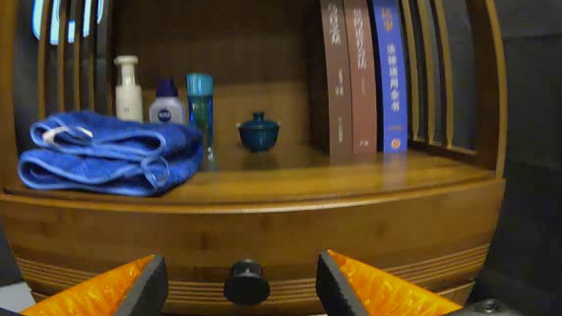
**Question:** Out of the folded blue towel @ (x=108, y=153) and the white pump bottle @ (x=129, y=90), which one is the farther away?
**Answer:** Looks like the white pump bottle.

**Question:** Which is nearest the camera out of the surface at (x=208, y=261) and the countertop @ (x=335, y=173)?
**Answer:** The surface at (x=208, y=261) sits closer.

**Question:** Is the small dark lidded cup @ (x=257, y=131) out past 110 cm from the camera? (yes/no)
**Answer:** No

**Question:** Does the surface at (x=268, y=217) fall at a range of less than 20 cm from the camera? (yes/no)
**Answer:** No

**Question:** Which is nearest the camera out of the surface at (x=484, y=281) and the small blue-capped bottle @ (x=167, y=104)?
**Answer:** Going with the small blue-capped bottle @ (x=167, y=104).

**Question:** Which one is deeper in the image, the surface at (x=303, y=86) or the surface at (x=172, y=301)?
**Answer:** The surface at (x=303, y=86).

